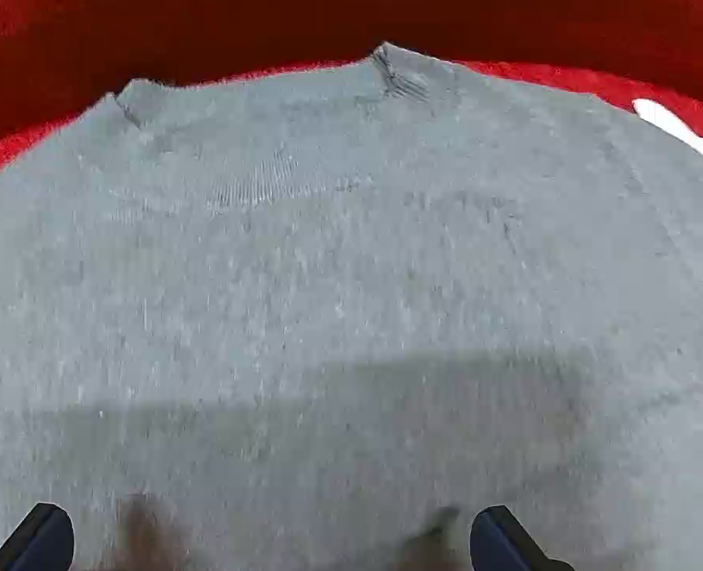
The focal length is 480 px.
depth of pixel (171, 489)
Its depth is about 13.7 centimeters.
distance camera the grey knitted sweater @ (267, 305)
Looks like 16.6 centimeters.
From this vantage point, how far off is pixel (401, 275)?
It's roughly 17.4 centimeters from the lens.
